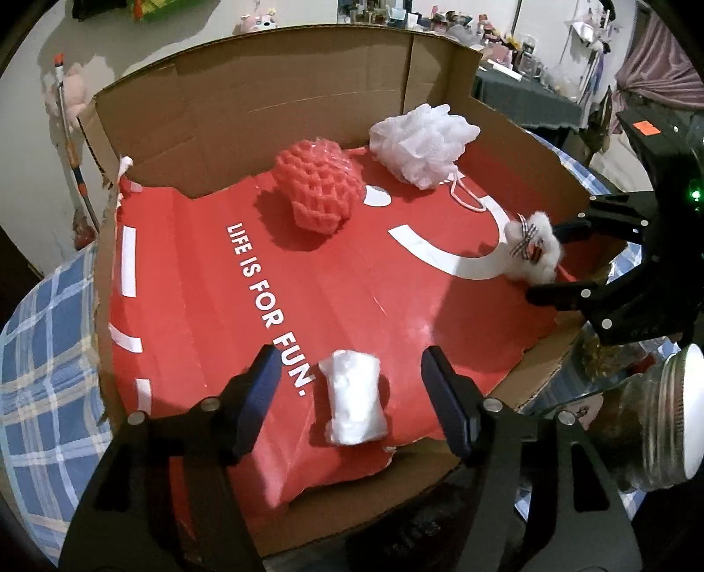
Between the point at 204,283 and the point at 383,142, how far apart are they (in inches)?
7.29

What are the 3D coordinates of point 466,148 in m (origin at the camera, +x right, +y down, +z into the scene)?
(0.135, -0.154, 0.269)

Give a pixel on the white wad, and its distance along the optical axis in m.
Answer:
[354,409], 0.116 m

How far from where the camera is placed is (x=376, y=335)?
158 mm

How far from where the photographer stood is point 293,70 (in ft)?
0.554

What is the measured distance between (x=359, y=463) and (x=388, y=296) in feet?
0.338

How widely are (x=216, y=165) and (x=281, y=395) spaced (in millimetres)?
195

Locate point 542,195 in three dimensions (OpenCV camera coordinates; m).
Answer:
(0.194, -0.086, 0.213)

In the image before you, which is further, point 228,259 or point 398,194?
point 398,194

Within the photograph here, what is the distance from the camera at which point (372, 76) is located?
8.05 inches

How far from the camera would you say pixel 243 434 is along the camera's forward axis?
6.9 centimetres

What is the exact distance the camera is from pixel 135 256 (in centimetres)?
13.6

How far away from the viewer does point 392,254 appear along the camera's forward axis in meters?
0.192

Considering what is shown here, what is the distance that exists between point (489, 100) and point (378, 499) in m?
0.902

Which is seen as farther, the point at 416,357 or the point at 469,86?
the point at 469,86

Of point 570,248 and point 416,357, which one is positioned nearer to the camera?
point 416,357

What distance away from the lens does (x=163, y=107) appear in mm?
135

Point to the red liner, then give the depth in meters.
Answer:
(198, 308), 0.149 meters

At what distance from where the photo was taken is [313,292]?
17.2 cm
